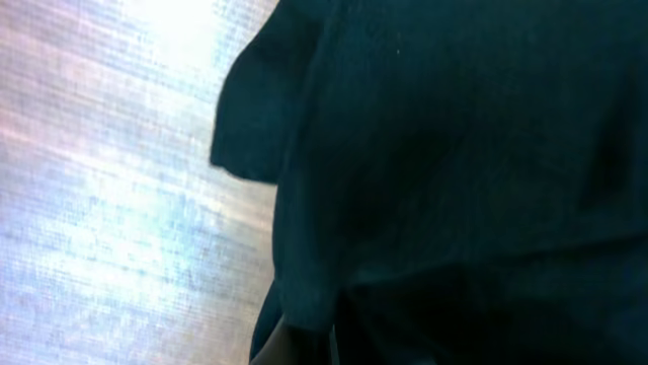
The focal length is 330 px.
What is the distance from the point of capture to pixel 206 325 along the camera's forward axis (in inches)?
4.65

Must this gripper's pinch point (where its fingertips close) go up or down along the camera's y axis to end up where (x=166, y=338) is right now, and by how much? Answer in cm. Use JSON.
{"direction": "down", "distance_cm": 2.3}

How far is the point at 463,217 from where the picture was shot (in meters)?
0.11

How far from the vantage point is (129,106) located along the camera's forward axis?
9.8 centimetres

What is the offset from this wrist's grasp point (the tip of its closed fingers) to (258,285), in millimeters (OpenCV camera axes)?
(-22, 2, 19)

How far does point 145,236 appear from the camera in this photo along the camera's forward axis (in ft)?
0.36

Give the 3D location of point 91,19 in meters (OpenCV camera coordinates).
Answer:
(-0.066, -0.046, 0.092)

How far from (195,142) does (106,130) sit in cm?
2.7

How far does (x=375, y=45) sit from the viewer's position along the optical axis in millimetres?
93

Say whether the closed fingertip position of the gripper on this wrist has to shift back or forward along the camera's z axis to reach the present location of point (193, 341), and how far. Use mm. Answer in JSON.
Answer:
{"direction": "forward", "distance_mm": 24}

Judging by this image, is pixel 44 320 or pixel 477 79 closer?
pixel 477 79

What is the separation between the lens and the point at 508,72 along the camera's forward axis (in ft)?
0.32

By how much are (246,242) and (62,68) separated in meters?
0.07

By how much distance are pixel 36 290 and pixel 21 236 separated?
0.02 m

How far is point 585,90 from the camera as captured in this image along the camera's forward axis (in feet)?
0.33

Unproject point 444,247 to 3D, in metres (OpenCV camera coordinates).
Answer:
(0.040, 0.021, 0.108)

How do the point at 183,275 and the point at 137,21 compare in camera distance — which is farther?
the point at 183,275

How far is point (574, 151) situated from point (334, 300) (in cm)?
9.0

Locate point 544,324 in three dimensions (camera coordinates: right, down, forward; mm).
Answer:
(80, 51, 118)

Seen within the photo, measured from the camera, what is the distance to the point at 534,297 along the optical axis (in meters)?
0.12

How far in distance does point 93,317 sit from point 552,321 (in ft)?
0.54

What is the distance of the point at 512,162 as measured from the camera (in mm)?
104

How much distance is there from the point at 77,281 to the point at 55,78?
6.7cm

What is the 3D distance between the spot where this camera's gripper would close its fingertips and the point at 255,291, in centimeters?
3.0
